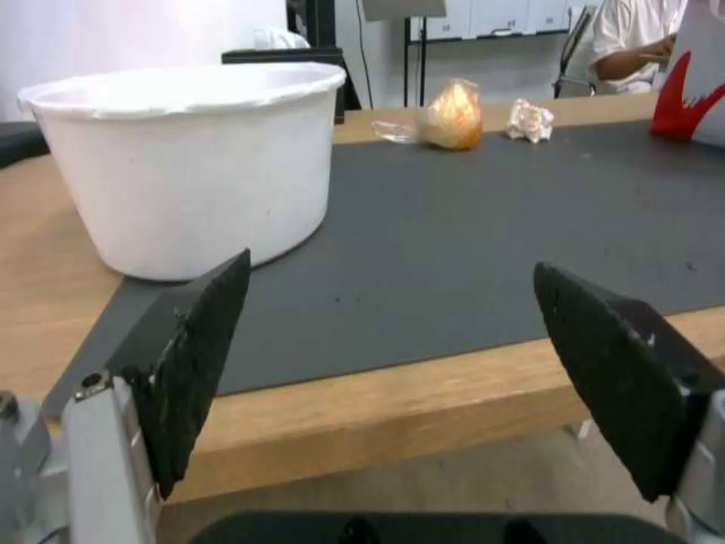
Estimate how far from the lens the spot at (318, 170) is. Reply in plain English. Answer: Measured from the camera, the spot at (318, 170) is 27.6 cm away.
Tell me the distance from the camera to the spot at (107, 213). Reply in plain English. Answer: The camera sees the spot at (107, 213) at a depth of 22.7 cm.
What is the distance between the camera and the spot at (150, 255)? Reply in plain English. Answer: Along the camera's viewing axis, the spot at (150, 255) is 23.6 cm out.
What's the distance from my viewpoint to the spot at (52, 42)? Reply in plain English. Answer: In this image, the depth of the spot at (52, 42) is roughly 65.2 cm.
